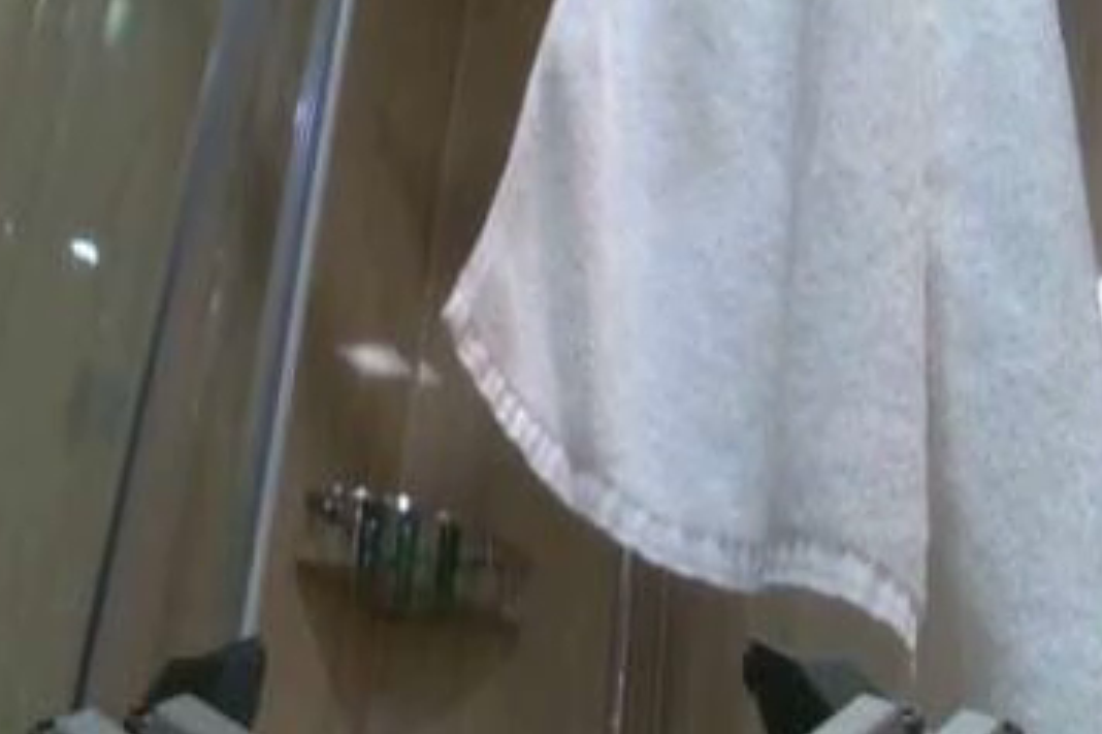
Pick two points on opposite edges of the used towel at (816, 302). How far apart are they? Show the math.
Real span ≈ 27.1 cm
Edge pixels: (458, 355), (1089, 263)
Span in pixels = √((1089 - 458)² + (355 - 263)²) = 638 px
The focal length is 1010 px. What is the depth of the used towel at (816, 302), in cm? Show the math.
Depth = focal length × real span / span in pixels = 1010 × 27.1 / 638 = 42.9 cm
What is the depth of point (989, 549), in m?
0.385
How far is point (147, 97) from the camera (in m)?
1.003
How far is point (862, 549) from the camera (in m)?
0.381
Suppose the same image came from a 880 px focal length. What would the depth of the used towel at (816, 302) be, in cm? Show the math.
Depth = focal length × real span / span in pixels = 880 × 27.1 / 638 = 37.4 cm
